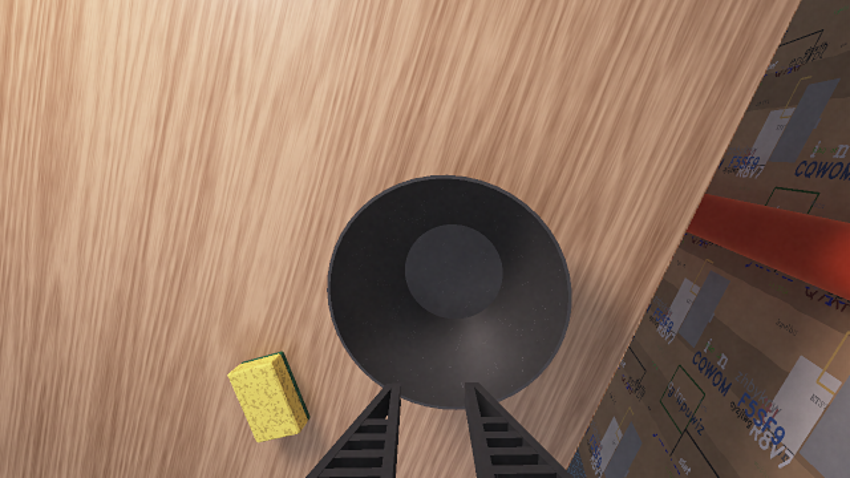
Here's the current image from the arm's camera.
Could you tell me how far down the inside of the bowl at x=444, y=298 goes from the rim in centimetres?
8
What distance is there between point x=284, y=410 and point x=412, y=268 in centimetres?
22
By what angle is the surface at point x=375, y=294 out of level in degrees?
55
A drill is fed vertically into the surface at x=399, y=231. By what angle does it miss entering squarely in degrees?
54
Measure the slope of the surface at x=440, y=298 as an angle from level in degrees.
0
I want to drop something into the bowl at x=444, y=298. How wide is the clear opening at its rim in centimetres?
20
